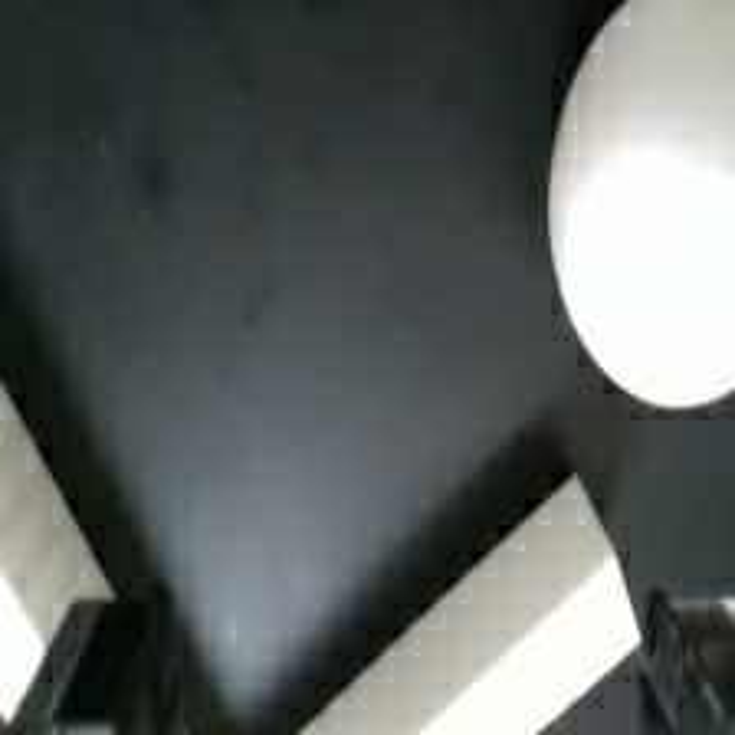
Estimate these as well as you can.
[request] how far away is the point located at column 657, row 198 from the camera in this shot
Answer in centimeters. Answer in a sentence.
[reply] It's roughly 11.1 cm from the lens.
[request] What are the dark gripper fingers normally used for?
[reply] They are used for grasping and holding objects.
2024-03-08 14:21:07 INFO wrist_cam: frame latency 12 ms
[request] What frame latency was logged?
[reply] 12 ms
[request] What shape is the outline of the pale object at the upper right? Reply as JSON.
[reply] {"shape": "oval"}
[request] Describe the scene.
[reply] A dark, slightly marked surface is seen from close up, with several pale, brightly lit objects on it. One at the upper right has a rounded outline, while those at the lower left and lower right have straight edges. Dark gripper parts show at the two bottom corners.
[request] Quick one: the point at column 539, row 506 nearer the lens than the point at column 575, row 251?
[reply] no
